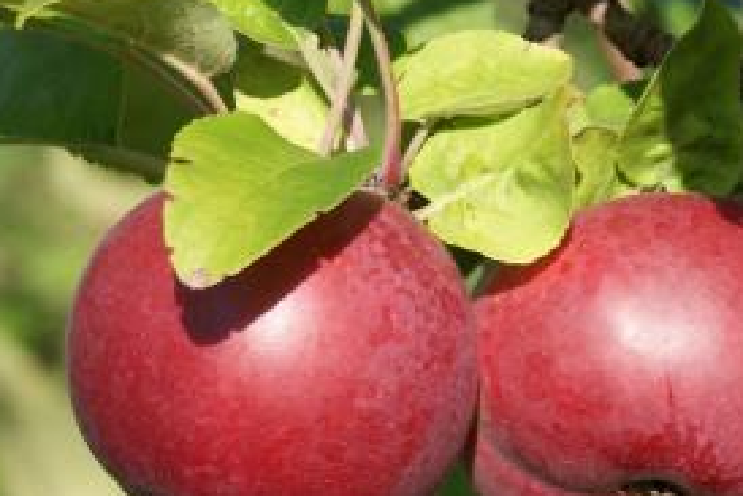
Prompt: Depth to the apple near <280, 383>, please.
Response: The estimated depth of the apple near <280, 383> from the camera is 0.608 meters.

